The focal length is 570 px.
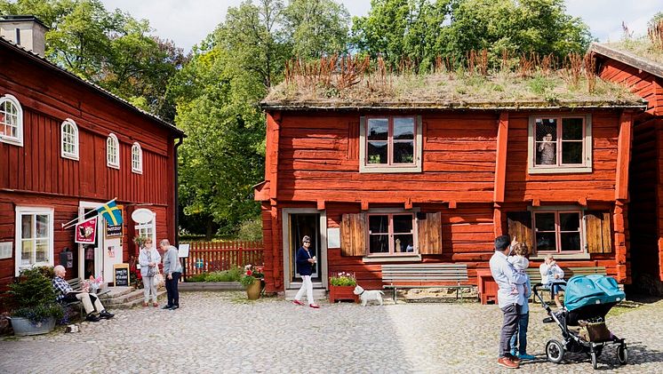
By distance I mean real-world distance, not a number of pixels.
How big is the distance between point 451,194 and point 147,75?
24364mm

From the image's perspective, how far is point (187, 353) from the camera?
957 centimetres

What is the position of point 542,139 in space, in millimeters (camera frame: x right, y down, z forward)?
(5920, -1321, 15961)

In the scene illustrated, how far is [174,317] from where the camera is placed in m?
13.1

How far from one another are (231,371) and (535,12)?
100ft

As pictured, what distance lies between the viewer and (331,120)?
15.8 m

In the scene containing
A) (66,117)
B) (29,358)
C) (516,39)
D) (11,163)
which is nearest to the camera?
(29,358)

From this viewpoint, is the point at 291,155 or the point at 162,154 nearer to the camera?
the point at 291,155

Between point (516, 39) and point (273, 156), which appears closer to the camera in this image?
point (273, 156)

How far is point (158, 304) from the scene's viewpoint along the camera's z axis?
15.3 meters

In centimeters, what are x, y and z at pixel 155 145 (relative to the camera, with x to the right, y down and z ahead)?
(-634, -151, 2056)

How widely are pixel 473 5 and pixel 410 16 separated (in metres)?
3.89

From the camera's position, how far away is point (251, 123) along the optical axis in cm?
3052

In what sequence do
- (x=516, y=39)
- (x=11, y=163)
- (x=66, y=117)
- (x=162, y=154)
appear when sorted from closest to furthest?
(x=11, y=163) → (x=66, y=117) → (x=162, y=154) → (x=516, y=39)

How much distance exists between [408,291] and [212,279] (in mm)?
6781

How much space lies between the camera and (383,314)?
13305mm

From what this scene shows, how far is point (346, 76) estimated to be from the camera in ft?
53.2

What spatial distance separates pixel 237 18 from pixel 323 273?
21076mm

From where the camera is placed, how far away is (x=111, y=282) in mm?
16094

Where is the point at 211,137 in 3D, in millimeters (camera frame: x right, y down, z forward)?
(-6383, -2658, 30391)

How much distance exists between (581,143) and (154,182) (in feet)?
46.0

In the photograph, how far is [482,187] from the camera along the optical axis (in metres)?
15.9

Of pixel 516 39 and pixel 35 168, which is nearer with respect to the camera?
pixel 35 168
